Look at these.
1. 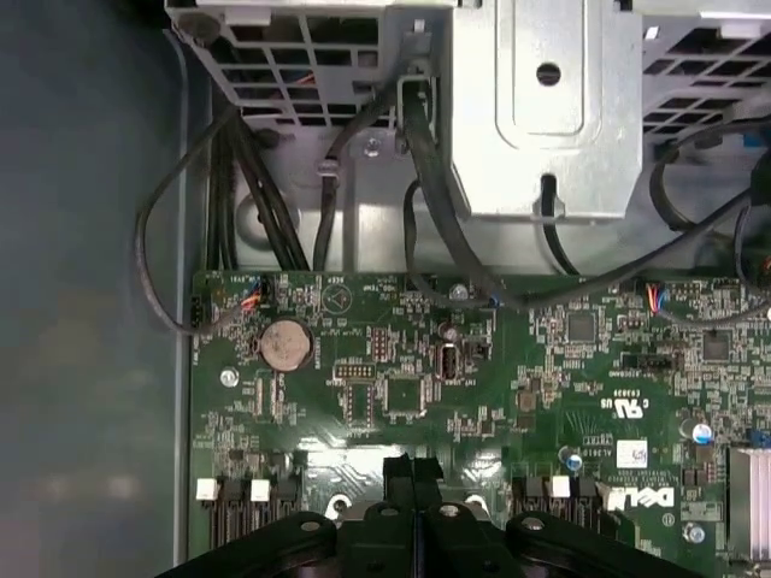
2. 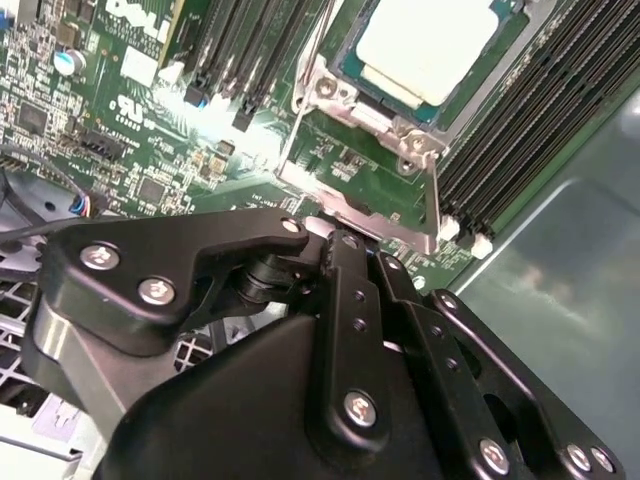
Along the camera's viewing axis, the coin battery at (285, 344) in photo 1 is 7.6 inches out.
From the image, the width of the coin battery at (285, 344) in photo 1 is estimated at 0.8 inches.
